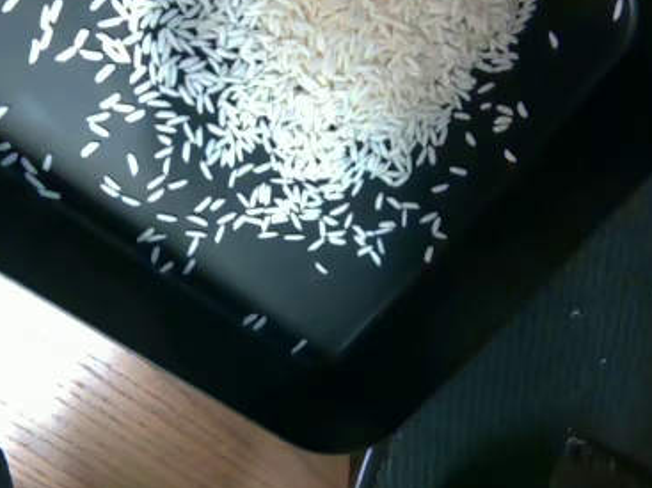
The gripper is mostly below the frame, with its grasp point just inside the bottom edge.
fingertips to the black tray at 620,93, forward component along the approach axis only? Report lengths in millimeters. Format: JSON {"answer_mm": 123}
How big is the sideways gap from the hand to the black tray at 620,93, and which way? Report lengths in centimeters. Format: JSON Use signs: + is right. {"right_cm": 11.1}
